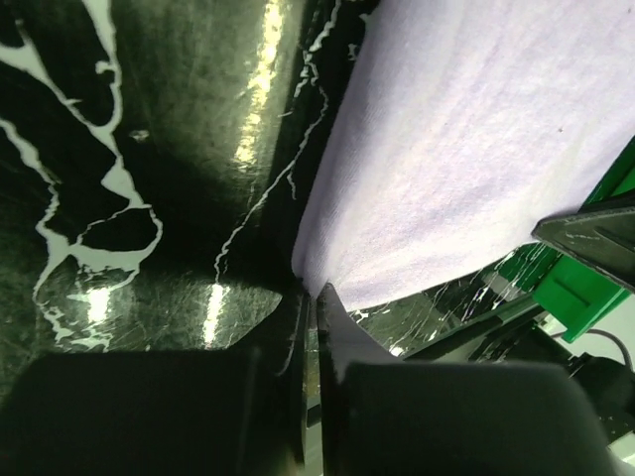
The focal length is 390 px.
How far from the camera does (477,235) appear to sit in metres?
0.202

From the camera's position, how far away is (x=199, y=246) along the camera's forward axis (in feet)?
0.361

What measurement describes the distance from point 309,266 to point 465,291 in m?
0.195

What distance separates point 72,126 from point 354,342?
0.072 m

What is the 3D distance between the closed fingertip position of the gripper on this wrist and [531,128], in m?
0.115

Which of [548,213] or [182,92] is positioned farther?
[548,213]

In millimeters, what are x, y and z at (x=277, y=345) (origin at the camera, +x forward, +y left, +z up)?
(86, 9, -23)

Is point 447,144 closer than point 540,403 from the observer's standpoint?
No

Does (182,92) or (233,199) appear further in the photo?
(233,199)

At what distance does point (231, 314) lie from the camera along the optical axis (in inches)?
5.44

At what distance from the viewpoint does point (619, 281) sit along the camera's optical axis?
0.252 meters

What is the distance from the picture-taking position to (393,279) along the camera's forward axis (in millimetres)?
174

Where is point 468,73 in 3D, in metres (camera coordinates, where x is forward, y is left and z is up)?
(0.118, -0.046, 0.051)

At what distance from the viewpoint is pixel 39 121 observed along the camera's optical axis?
0.069 m

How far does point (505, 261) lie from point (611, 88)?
0.144m

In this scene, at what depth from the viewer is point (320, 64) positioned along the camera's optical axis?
97 mm

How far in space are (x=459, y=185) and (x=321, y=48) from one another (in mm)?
88

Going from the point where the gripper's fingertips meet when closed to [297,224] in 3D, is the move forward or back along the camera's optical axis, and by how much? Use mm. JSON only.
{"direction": "back", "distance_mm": 20}

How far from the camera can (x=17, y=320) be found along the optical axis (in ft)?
0.297

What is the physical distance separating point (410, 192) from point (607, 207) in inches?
7.68

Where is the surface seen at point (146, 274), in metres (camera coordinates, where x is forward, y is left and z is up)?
(0.105, 0.047, -0.009)

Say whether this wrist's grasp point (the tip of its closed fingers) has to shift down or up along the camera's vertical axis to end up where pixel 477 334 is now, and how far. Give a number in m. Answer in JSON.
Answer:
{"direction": "down", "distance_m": 0.079}

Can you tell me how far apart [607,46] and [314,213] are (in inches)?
5.59

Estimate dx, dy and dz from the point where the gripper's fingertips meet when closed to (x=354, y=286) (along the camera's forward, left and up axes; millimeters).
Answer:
(11, -17, 1)

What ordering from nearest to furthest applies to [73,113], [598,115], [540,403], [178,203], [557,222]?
1. [540,403]
2. [73,113]
3. [178,203]
4. [598,115]
5. [557,222]

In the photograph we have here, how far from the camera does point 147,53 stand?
0.073 meters

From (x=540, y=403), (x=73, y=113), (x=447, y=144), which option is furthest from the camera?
(x=447, y=144)
